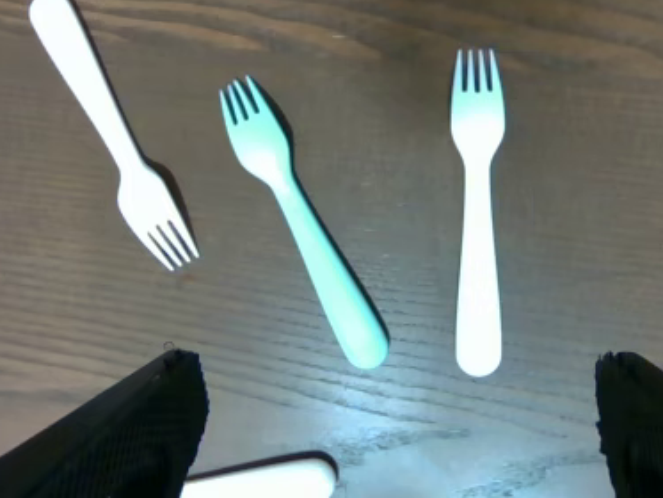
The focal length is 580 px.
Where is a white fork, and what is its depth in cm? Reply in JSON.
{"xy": [479, 91], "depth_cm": 28.0}
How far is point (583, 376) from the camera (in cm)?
28.4
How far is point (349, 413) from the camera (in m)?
0.290
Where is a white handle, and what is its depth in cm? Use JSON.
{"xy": [55, 20], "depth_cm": 29.9}
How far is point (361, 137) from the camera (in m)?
0.292
